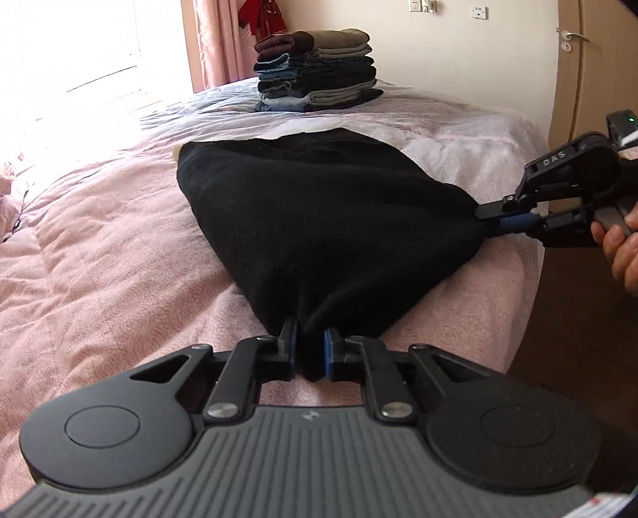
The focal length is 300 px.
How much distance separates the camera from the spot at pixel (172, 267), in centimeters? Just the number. 22.2
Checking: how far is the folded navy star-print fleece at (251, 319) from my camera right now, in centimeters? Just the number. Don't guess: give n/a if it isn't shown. n/a
